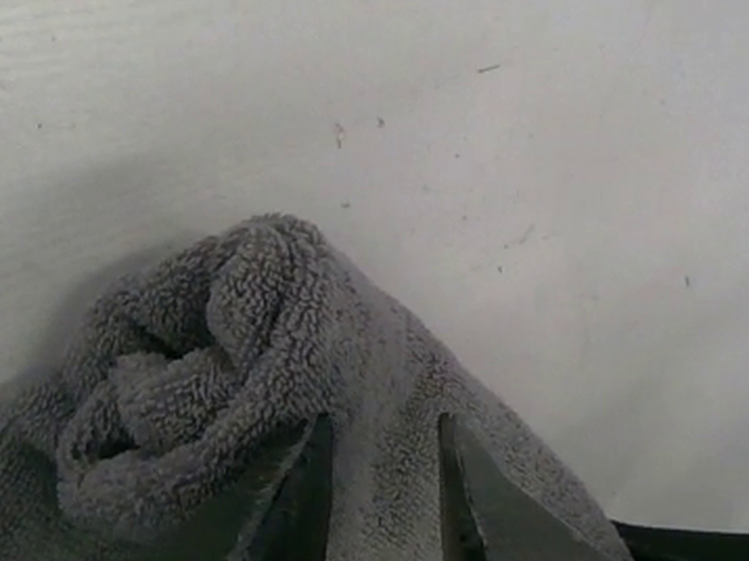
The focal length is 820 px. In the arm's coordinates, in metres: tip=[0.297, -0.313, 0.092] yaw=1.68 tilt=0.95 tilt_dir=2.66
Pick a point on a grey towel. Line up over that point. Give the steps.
Grey towel: at (254, 333)
Going straight down, the gripper lands at: (203, 357)
Offset right in the image ≈ -0.012 m (as if seen from straight overhead; perspective puts the point's pixel right of the landing spot)
Offset up in the image ≈ 0.013 m
Image right, in the arm's axes = (cos(yaw), sin(yaw)) = (cos(1.68), sin(1.68)) = (-0.109, 0.994)
Image up, in the arm's axes = (-sin(yaw), cos(yaw)) = (-0.994, -0.109)
Move = offset right · image right + offset up · image up = -0.012 · (-0.109, 0.994) + 0.013 · (-0.994, -0.109) = (-0.012, -0.013) m
Target = tip + move = (0.297, -0.313) + (-0.012, -0.013) = (0.285, -0.326) m
Distance to move = √((-0.012)² + (-0.013)²) = 0.018 m
Already lined up (within 0.02 m)? 0.018 < 0.02, so yes
